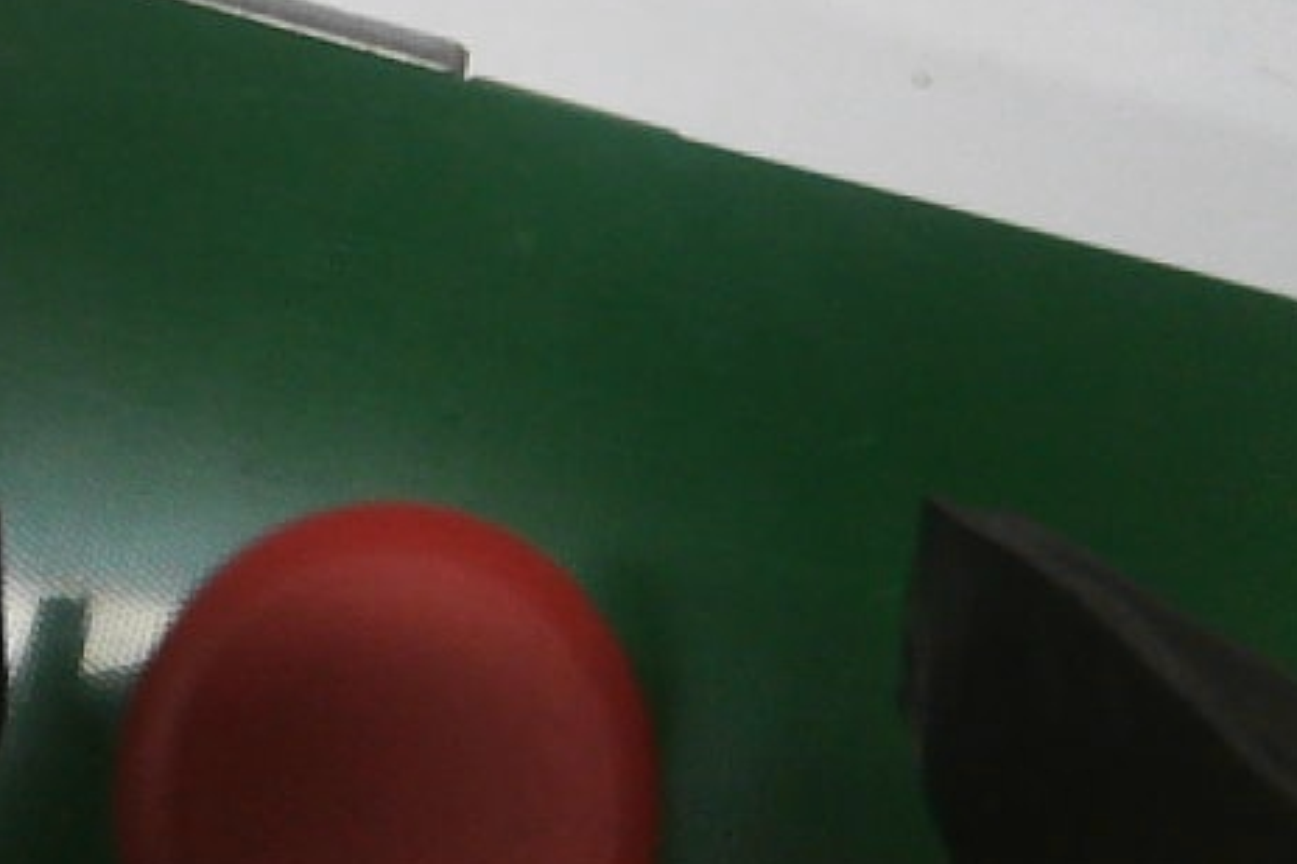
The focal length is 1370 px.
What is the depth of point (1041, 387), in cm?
19.3
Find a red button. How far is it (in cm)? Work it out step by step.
Location: (387, 770)
Edge pixels: (121, 759), (652, 759)
Size in the image = 652 - 121 = 531 px
Actual size ≈ 4.5 cm
Distance from the camera = focal length · actual size / size in the image = 1370 · 4.5 / 531 = 11.6 cm
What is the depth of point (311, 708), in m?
0.11
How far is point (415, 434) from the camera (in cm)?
17.7
